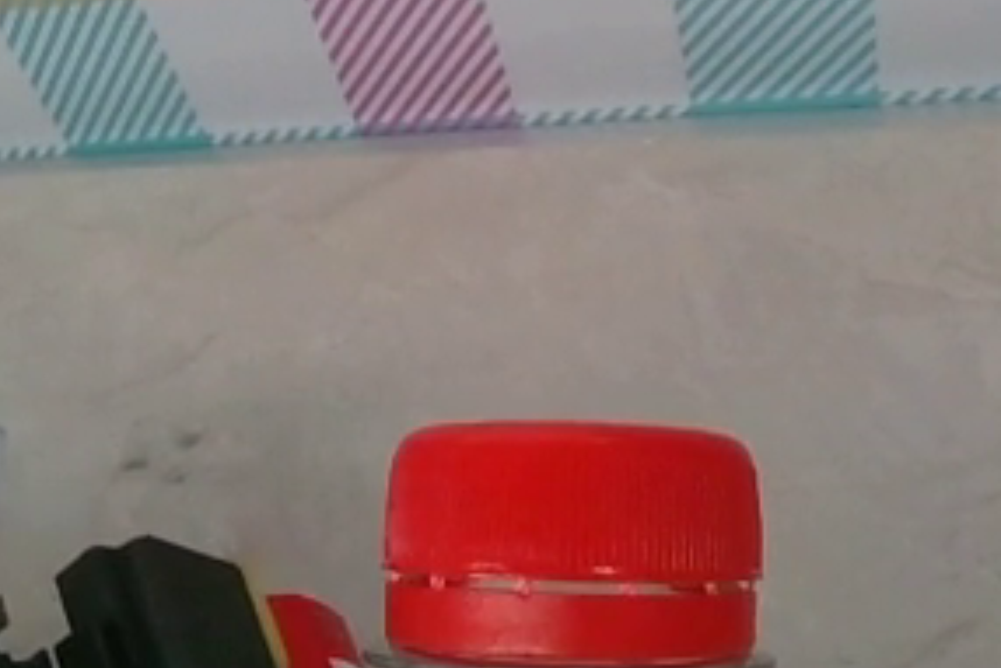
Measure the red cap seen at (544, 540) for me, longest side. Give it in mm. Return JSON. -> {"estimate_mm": 27}
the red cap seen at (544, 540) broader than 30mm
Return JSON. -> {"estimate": false}
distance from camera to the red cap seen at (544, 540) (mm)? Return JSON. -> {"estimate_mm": 95}
